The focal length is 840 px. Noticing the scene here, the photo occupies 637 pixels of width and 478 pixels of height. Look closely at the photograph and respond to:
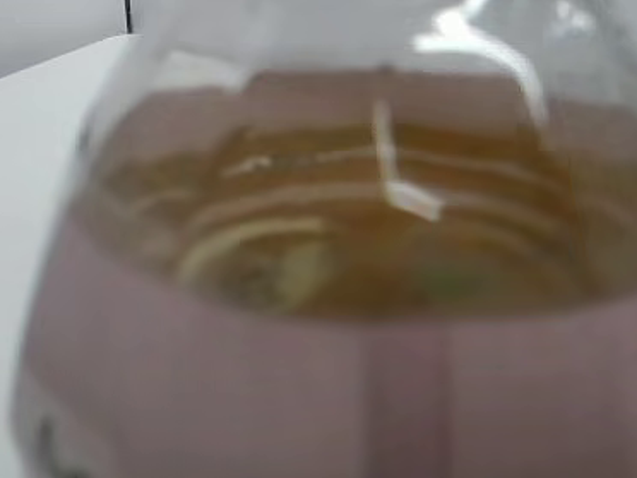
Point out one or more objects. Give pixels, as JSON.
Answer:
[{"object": "bottle", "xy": [386, 388]}]

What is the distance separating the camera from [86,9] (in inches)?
22.36

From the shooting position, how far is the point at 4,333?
11.46 inches

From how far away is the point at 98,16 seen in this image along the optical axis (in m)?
0.58

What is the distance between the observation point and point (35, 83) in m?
0.49

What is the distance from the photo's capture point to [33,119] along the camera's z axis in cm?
44.7

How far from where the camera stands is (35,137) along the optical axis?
0.43 meters
